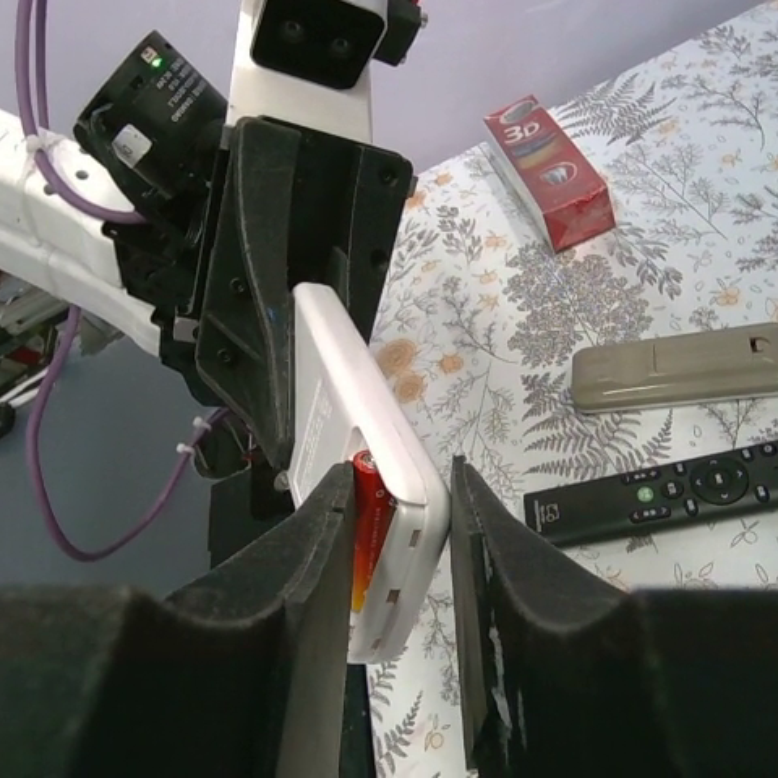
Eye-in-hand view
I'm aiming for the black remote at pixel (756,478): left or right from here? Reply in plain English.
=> Right for the black remote at pixel (756,478).
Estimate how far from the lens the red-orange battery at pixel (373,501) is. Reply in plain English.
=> That's 5.6 inches.
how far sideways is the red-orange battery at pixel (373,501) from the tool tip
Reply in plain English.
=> Something like 0.3 inches to the left.
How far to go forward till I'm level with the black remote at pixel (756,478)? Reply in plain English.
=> It's 4.2 inches.
